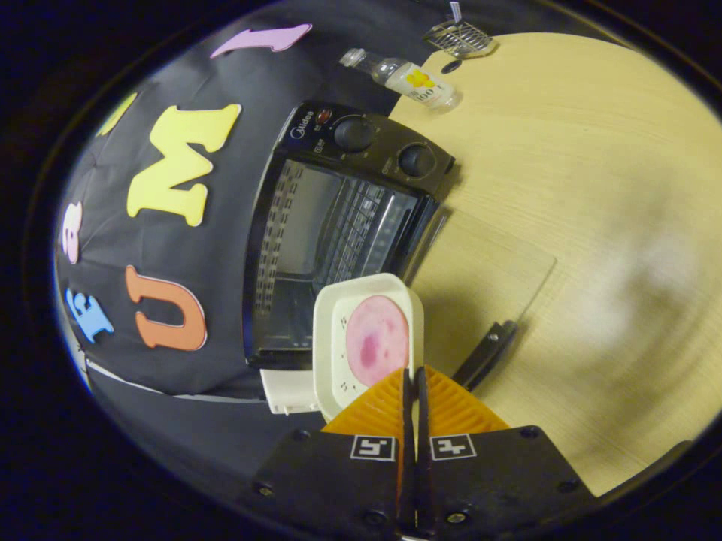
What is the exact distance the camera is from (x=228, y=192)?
1.634 ft

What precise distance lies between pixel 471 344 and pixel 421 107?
44.5cm

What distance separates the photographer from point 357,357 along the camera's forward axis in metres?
0.183

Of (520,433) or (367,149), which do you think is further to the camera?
(367,149)

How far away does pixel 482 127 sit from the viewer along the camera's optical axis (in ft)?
0.700

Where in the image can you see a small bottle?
[408,79]

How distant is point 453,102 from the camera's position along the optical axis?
24.4 cm

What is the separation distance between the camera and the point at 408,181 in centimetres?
22.0

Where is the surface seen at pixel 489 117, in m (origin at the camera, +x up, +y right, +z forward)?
(0.216, 0.141, 0.204)

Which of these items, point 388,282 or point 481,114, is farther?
point 481,114

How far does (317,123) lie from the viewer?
16.3cm

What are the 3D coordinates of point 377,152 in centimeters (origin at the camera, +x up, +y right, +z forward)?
(12.1, 1.0, 19.4)

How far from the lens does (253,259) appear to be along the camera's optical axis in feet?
0.714

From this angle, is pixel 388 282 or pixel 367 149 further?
pixel 367 149

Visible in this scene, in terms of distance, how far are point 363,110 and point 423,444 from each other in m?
0.254

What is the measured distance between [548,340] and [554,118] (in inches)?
9.58

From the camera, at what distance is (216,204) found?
50.1cm

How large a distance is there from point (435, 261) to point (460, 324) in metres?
0.086

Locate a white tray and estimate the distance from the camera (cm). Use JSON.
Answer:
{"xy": [367, 338], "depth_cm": 17.8}
